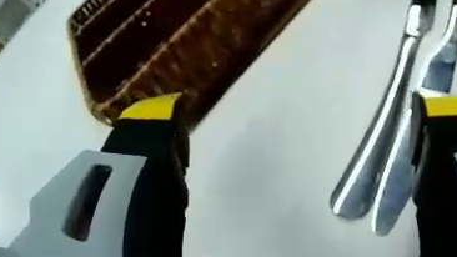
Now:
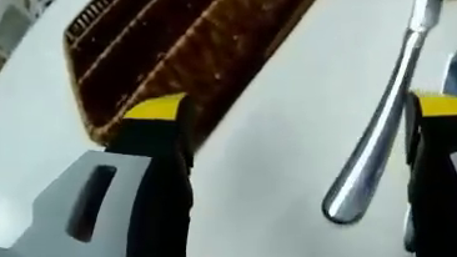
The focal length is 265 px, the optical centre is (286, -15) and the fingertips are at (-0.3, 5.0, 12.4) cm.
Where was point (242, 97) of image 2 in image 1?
[236, 86]
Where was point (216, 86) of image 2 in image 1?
[213, 74]
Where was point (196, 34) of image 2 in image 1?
[198, 23]
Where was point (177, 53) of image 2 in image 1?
[180, 38]
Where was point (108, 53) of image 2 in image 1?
[112, 38]
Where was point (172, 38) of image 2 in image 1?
[176, 25]
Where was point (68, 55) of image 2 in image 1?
[72, 39]
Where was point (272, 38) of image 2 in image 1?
[267, 33]
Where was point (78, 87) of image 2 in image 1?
[81, 69]
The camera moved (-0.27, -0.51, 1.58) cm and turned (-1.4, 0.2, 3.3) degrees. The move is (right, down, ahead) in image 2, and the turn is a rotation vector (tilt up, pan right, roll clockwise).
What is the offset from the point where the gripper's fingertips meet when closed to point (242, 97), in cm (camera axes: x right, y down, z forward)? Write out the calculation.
Same point in image 1: (236, 86)
Lens distortion: too large to triangulate
Depth ≈ 15.5 cm
Right of the camera ≈ -2.8 cm
Down from the camera ≈ 7.1 cm
Offset = (right, down, depth) - fingertips = (-2.8, 7.1, 15.5) - (-0.3, 5.0, 12.4) = (-2.5, 2.1, 3.1) cm
Is that point where the fingertips would close? no
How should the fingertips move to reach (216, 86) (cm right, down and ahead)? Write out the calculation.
Same point in image 1: (213, 74)
Lens distortion: too large to triangulate
Depth ≈ 15.4 cm
Right of the camera ≈ -4.4 cm
Down from the camera ≈ 6.4 cm
Offset = (right, down, depth) - fingertips = (-4.4, 6.4, 15.4) - (-0.3, 5.0, 12.4) = (-4.1, 1.4, 3.0) cm
Is that point where the fingertips would close? no
